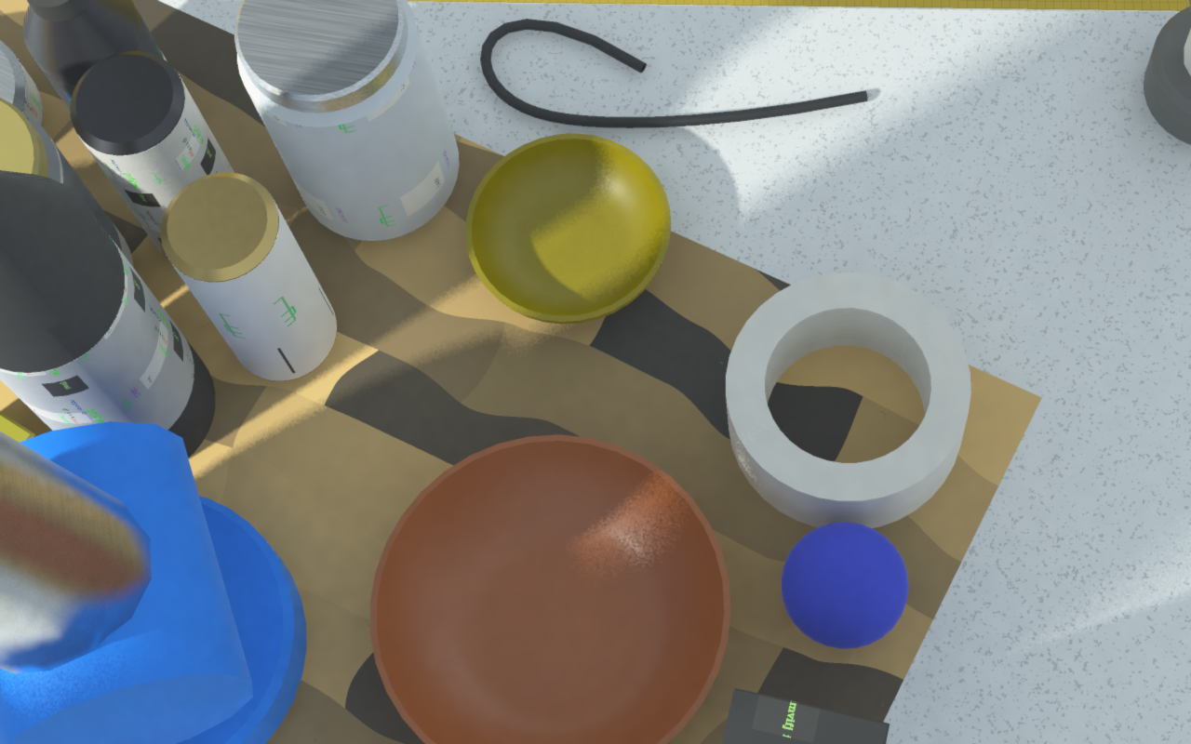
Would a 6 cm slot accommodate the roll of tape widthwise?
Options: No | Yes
No
